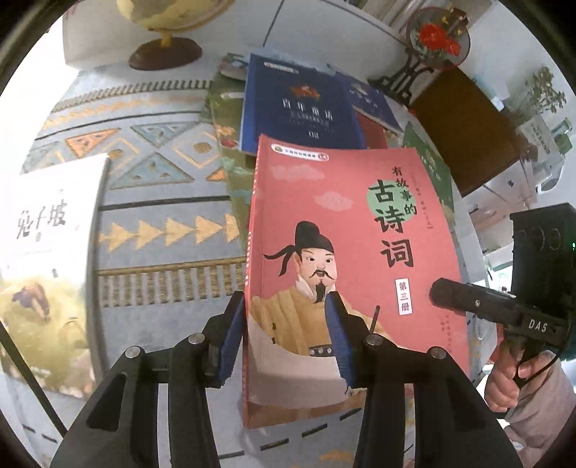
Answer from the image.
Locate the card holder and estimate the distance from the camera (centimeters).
No card holder in view, so I can't say.

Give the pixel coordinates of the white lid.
I'd need a view that shows the white lid, and this one doesn't.

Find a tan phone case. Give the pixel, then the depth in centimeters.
This photo doesn't show any tan phone case.

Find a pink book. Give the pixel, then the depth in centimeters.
column 352, row 252, 15.5 cm

